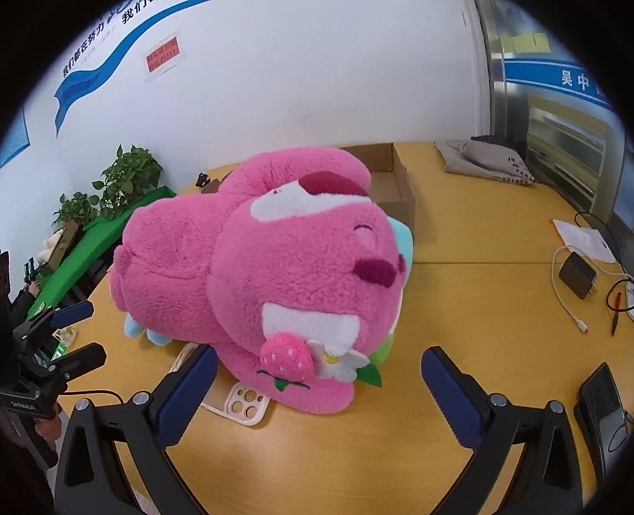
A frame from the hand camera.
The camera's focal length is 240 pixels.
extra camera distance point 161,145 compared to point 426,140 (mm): 168
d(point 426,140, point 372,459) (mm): 1097
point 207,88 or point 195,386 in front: point 195,386
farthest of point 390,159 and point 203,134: point 203,134
